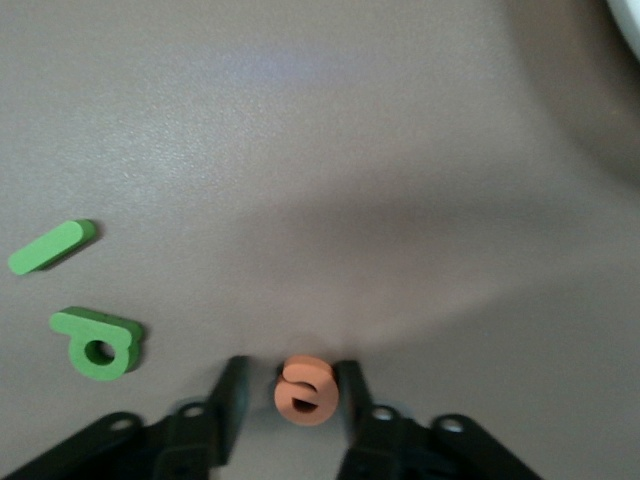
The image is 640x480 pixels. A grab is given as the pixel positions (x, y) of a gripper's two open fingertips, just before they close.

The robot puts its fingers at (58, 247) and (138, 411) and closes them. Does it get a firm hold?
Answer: No

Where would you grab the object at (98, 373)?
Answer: [[89, 394], [106, 287]]

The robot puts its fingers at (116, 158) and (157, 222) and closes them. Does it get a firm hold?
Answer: No

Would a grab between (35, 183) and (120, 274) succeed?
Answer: Yes

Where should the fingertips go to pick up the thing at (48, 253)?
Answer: [[34, 208], [81, 280]]

